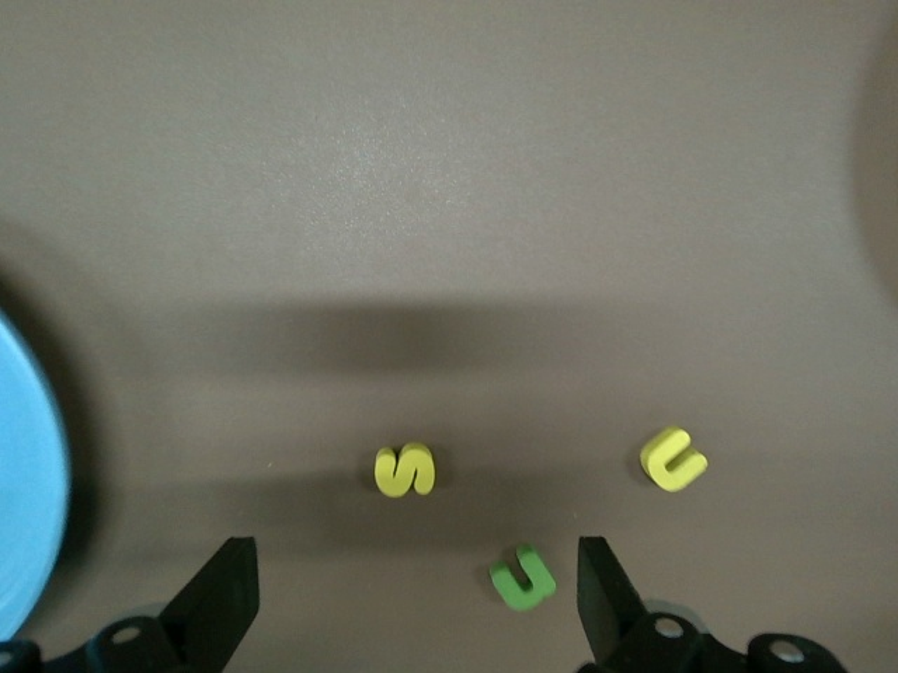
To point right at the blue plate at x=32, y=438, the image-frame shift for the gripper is up.
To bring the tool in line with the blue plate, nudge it left.
